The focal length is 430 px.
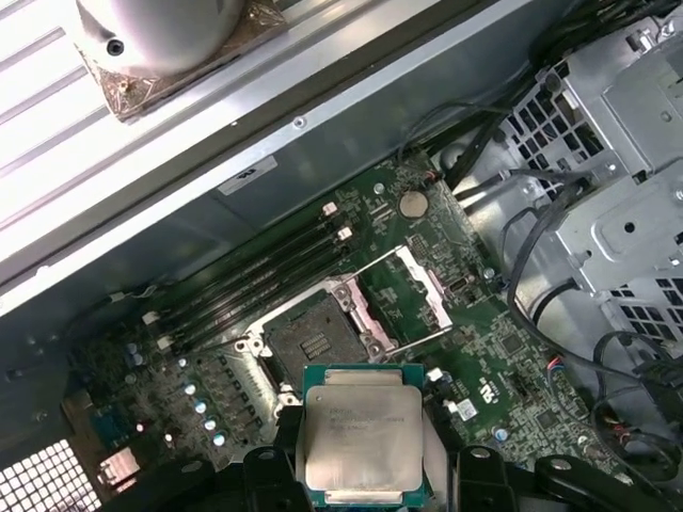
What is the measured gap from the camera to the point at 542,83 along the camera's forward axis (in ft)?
0.833

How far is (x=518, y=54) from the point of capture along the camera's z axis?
10.43 inches

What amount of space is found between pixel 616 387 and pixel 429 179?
0.199 m

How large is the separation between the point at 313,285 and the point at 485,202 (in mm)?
147

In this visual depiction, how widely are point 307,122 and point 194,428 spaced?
241mm

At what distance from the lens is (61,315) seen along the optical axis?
0.240 meters

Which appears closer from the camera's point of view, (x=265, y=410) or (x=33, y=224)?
(x=265, y=410)

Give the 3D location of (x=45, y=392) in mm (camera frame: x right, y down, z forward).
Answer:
(-171, 76, 244)

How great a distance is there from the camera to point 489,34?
20.2 centimetres

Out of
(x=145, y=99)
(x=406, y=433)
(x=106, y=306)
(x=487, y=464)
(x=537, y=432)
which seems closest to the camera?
(x=487, y=464)

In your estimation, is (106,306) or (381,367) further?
(106,306)

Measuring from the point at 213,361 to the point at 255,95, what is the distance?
212 mm

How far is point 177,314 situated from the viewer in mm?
307

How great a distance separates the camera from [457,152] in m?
0.329

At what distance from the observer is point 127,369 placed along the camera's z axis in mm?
309

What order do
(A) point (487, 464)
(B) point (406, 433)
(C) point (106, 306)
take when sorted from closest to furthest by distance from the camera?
1. (A) point (487, 464)
2. (B) point (406, 433)
3. (C) point (106, 306)

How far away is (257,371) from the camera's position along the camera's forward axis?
1.001 ft

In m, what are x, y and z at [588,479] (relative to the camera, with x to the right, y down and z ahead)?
(0.060, 0.052, 0.100)

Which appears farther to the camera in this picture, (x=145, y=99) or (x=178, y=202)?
(x=145, y=99)

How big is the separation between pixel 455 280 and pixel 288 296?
4.79 inches

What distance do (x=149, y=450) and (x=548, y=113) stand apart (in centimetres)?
35.1

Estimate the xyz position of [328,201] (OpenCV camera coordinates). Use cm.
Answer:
(-0.8, -4.4, 31.3)

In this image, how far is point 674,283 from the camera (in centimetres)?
24.5
